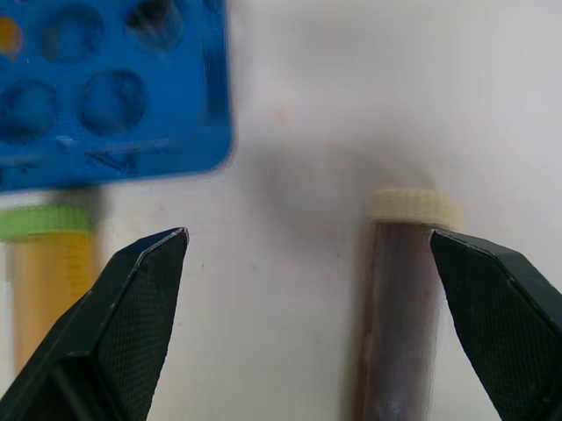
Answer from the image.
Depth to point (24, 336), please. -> 0.138m
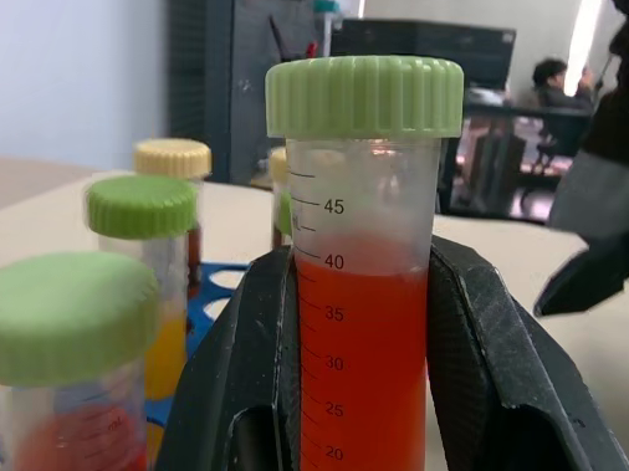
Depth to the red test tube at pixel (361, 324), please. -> 0.084m
